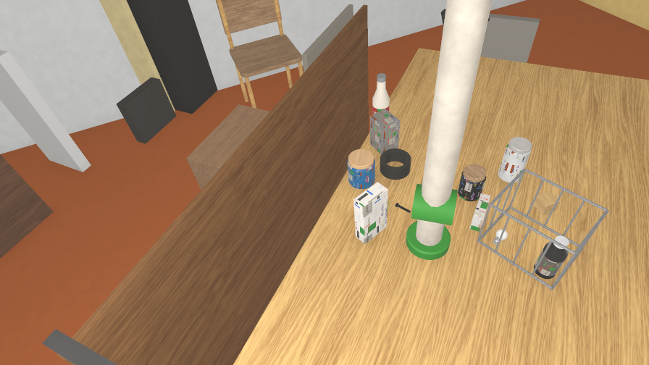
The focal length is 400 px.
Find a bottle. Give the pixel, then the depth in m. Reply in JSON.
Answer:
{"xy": [552, 258], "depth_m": 0.970}

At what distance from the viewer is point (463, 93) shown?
74.6cm

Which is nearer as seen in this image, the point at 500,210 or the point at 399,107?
the point at 500,210

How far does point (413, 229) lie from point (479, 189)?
244 mm

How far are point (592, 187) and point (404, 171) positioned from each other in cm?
57.2

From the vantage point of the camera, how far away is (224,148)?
233.0 cm

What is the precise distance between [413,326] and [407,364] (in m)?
0.094

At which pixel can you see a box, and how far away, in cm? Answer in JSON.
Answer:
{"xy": [384, 131], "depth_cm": 131.5}

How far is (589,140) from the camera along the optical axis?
1.361m

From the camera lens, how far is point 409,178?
1315 mm

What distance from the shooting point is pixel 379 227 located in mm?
1155

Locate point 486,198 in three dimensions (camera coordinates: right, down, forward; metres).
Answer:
(0.467, 0.047, 1.144)

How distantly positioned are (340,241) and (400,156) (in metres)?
0.385

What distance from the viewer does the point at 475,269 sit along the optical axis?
106.8 centimetres

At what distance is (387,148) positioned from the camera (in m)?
1.380

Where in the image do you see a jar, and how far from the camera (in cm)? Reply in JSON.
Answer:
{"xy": [361, 169], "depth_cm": 123.2}

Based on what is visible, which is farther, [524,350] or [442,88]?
[524,350]

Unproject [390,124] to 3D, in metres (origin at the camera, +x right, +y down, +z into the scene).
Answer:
(0.219, -0.190, 1.311)

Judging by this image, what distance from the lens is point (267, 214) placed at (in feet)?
4.879

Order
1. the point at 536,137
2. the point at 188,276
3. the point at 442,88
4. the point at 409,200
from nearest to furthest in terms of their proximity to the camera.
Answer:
1. the point at 442,88
2. the point at 188,276
3. the point at 409,200
4. the point at 536,137
